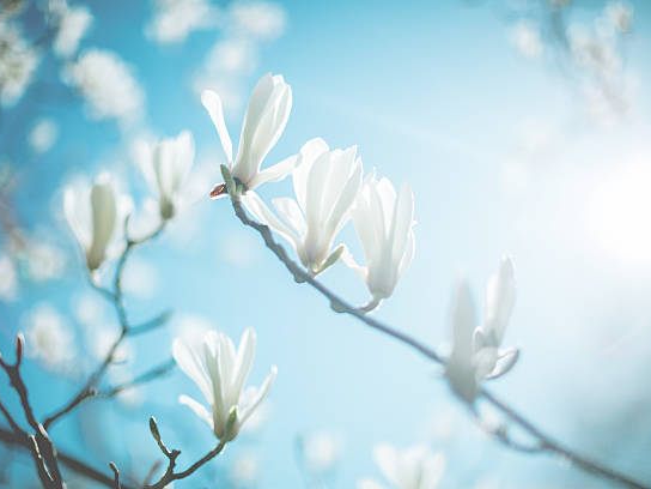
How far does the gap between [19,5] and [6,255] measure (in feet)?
2.90

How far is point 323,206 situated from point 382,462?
1.13 ft

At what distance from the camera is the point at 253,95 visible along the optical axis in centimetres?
35

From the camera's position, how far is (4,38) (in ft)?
5.06

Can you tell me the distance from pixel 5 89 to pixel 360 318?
1928 millimetres

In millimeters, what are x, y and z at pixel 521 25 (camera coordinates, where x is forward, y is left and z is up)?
(2604, -1149, 1282)

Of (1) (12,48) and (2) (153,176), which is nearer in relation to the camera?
(2) (153,176)

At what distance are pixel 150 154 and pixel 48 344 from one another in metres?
0.99

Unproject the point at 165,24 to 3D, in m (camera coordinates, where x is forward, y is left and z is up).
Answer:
(2.74, 0.96, 1.33)

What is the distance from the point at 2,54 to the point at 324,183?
166 cm

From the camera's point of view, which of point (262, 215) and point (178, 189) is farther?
point (178, 189)

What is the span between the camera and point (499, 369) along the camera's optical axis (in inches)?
13.4

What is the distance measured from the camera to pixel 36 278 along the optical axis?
82.0 inches

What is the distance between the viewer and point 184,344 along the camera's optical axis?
1.33 feet

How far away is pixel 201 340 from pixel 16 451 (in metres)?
0.28

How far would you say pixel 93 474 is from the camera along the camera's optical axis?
1.39ft

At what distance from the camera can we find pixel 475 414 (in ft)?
1.02

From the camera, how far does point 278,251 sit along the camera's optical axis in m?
0.33

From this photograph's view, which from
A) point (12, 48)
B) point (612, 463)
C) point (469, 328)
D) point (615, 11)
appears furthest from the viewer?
point (612, 463)

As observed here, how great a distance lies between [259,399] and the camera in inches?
15.5

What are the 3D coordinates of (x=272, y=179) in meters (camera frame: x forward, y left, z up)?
(0.37, 0.04, 0.05)

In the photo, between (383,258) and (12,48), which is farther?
(12,48)

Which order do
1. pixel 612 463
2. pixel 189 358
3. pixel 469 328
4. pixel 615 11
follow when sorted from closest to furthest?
pixel 469 328 → pixel 189 358 → pixel 615 11 → pixel 612 463
